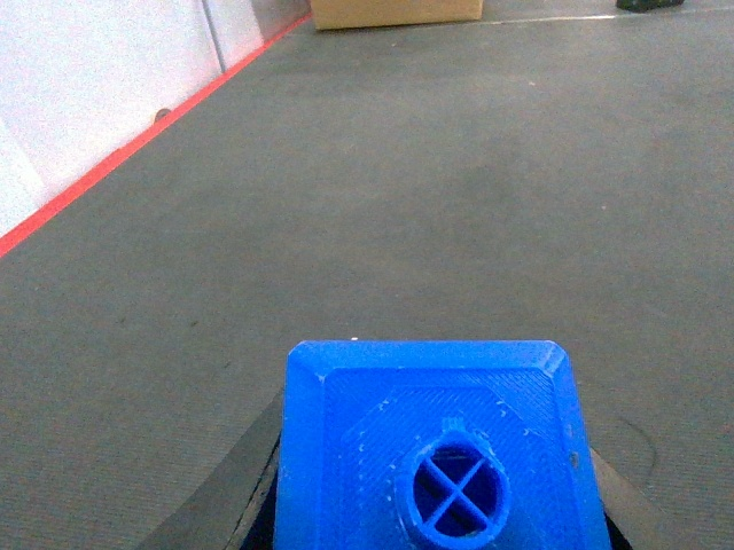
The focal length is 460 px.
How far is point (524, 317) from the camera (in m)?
0.369
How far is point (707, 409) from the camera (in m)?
0.290
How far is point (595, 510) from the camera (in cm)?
6.7
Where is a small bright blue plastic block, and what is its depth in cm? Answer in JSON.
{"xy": [431, 446], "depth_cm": 6.3}
